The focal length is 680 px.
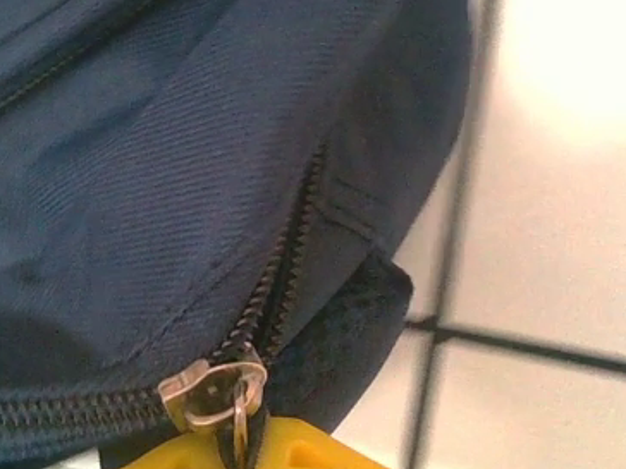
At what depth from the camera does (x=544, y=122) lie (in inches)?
6.57

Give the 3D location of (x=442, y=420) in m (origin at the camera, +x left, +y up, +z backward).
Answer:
(-0.029, -0.042, -0.157)

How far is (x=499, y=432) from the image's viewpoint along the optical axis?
6.14 inches

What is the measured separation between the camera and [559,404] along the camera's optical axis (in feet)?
0.512

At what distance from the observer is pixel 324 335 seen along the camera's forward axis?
11.9 cm

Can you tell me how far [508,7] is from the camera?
17.2cm

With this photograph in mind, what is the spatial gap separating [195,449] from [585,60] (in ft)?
0.442

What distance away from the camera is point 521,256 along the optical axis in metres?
0.162

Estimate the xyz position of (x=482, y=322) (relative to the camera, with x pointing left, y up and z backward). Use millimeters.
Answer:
(-38, -20, -160)

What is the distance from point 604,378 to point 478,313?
29 mm

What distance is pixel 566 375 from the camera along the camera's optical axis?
157 mm

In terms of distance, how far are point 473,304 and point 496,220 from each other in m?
0.020

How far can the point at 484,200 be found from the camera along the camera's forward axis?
6.50 inches

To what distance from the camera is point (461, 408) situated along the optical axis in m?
0.158

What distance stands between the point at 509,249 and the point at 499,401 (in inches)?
1.34

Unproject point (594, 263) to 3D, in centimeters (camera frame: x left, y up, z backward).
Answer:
(-6.2, -0.6, -16.0)
